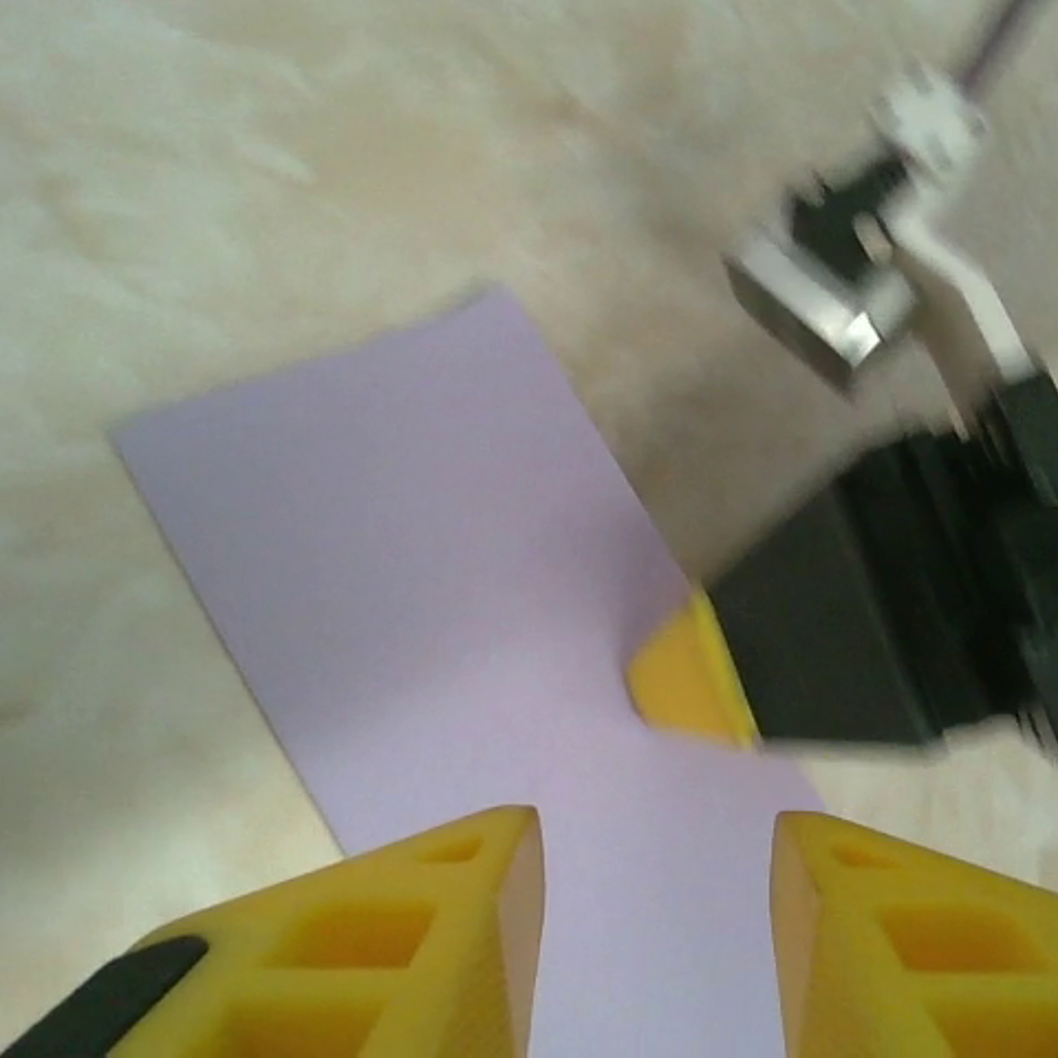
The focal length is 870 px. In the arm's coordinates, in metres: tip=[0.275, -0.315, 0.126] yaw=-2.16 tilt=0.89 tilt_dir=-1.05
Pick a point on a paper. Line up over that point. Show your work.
Paper: at (424, 556)
Going straight down, the gripper lands at: (408, 832)
Gap right in the image ≈ -0.002 m
Gap up in the image ≈ 0.061 m
Image right, in the arm's axes = (cos(yaw), sin(yaw)) = (cos(-2.16), sin(-2.16)) = (-0.556, -0.831)
Image up, in the arm's axes = (-sin(yaw), cos(yaw)) = (0.831, -0.556)
Move = gap right × image right + gap up × image up = -0.002 × (-0.556, -0.831) + 0.061 × (0.831, -0.556) = (0.052, -0.032) m
Goal = tip + move = (0.275, -0.315) + (0.052, -0.032) = (0.327, -0.347) m
Length of the move = √(0.052² + (-0.032)²) = 0.061 m
Already lined up (within 0.02 m)? 0.061 ≥ 0.02, so no
